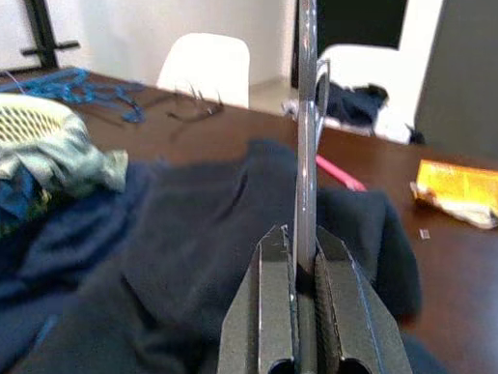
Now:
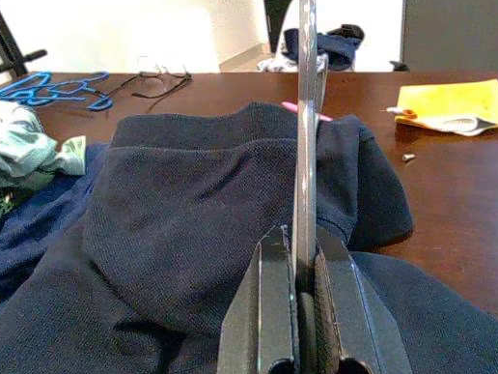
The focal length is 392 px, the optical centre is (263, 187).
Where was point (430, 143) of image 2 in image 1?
[445, 227]
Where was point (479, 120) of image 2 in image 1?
[492, 214]
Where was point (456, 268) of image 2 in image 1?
[459, 355]
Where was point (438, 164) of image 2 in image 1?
[450, 249]
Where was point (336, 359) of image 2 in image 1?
on the gripper
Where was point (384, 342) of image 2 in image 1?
on the gripper
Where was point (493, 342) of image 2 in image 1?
out of view
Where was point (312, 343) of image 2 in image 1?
on the gripper
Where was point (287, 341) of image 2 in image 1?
on the gripper
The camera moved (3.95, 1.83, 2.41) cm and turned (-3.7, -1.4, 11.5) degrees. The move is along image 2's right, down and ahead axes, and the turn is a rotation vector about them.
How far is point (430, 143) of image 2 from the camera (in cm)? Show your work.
Same point in image 1: (445, 227)
Lens distortion: small
With the camera's turn undone = (445, 227) rotated by (3.7, 1.4, -11.5) degrees = (458, 164)
Shift in x = 458 - 430 = 28 px
Pixels from centre = 458 - 263 = 195 px
Depth = (focal length * move right - pixels from centre * move ahead) / shift = (392 * 3.95 - 195 * 2.41) / 28 = (1548.4 - 469.95) / 28 = 1078.45 / 28 = 38.5 cm
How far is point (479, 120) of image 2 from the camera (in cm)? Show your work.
Same point in image 1: (492, 214)
Lens distortion: small
With the camera's turn undone = (492, 214) rotated by (3.7, 1.4, -11.5) degrees = (504, 141)
Shift in x = 504 - 479 = 25 px
Pixels from centre = 504 - 263 = 241 px
Depth = (focal length * move right - pixels from centre * move ahead) / shift = (392 * 3.95 - 241 * 2.41) / 25 = (1548.4 - 580.81) / 25 = 967.59 / 25 = 38.7 cm
